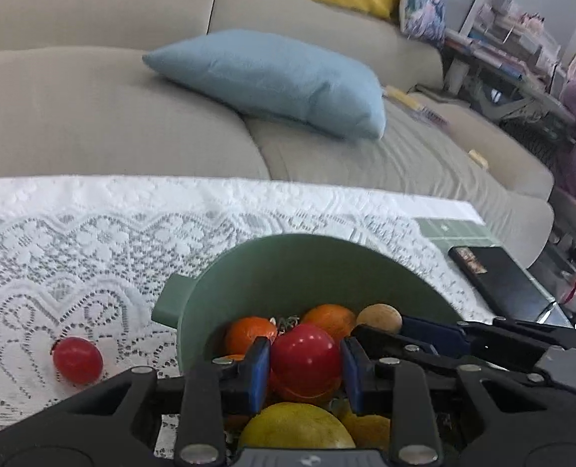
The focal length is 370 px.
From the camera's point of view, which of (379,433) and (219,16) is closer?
(379,433)

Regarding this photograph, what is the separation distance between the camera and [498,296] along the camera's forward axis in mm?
415

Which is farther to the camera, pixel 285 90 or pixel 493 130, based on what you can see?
pixel 493 130

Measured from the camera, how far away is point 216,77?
1.970 ft

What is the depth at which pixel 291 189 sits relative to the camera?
1.589 ft

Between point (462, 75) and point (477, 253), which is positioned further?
point (462, 75)

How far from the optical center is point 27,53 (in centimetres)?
63.4

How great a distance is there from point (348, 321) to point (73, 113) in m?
0.486

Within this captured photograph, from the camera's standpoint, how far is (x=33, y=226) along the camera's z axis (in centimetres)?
29.2

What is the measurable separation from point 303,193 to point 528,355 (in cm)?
36.3

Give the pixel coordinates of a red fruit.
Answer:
(304,355)

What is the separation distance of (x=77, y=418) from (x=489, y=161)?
3.848 ft

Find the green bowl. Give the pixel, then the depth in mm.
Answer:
(307, 263), 270 mm

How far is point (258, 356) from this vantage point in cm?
12.2

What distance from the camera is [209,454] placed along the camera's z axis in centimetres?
5.9

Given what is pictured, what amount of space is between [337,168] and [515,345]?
1.553ft

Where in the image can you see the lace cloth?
(34, 249)

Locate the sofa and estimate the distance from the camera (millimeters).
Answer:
(83, 99), 505 millimeters

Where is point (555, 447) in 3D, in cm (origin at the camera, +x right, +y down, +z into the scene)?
(5.0, 4.0, 4.7)

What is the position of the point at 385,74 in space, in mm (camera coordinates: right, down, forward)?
(354, -602, 1272)

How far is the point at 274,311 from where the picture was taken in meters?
0.277
